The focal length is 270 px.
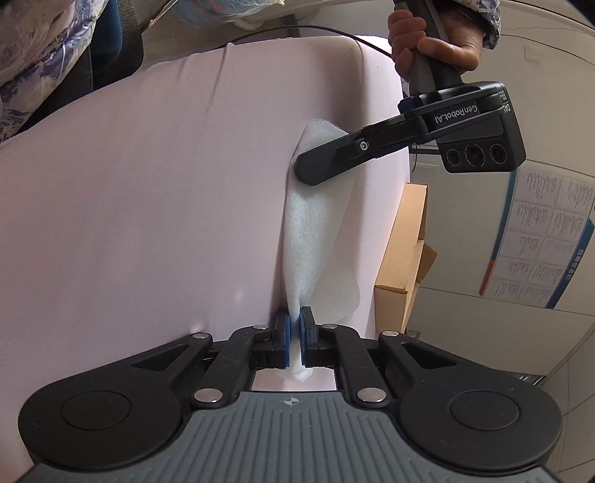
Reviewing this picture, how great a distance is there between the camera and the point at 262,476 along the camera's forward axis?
1.27 inches

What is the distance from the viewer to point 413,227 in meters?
0.440

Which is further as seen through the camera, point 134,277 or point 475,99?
point 475,99

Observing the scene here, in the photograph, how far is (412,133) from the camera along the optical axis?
12.8 centimetres

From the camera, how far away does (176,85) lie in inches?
3.23

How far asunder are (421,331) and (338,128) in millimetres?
2790

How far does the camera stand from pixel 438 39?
5.11 inches

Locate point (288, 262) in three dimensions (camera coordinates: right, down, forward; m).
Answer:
(0.000, 0.008, 0.160)

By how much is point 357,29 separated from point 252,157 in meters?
1.585

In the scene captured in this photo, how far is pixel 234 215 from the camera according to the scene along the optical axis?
0.122m

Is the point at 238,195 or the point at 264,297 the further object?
the point at 264,297

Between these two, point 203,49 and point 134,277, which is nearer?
point 134,277

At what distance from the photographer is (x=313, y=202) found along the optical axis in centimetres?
16.8

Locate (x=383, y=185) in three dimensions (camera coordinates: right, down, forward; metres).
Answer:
(0.132, -0.088, 0.364)

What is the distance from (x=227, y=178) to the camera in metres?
0.114

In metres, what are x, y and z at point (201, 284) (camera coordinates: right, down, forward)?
(-0.036, 0.015, 0.111)

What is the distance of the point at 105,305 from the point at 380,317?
0.460 metres

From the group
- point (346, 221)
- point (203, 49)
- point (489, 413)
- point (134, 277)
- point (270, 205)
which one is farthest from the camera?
point (203, 49)

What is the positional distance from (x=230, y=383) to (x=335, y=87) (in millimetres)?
210

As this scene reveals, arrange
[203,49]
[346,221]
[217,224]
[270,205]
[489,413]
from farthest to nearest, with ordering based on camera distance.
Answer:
[203,49], [346,221], [270,205], [217,224], [489,413]

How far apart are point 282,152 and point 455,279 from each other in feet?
7.171

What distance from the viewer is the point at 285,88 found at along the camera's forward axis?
13.7 centimetres

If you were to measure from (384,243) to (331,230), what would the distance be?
0.883 ft
